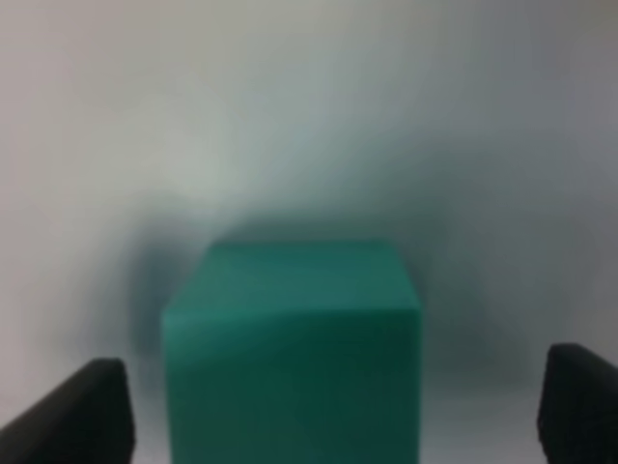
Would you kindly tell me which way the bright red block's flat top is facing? The block is green, not red; its top faces up towards the camera.
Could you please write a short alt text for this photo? A blurry close-up of a green block on a pale grey surface, with dark gripper tips at the lower corners.
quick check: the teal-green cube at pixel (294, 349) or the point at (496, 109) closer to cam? the teal-green cube at pixel (294, 349)
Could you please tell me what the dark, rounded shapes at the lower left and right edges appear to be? The gripper's fingertips
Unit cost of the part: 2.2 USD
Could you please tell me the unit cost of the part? 2.2 USD
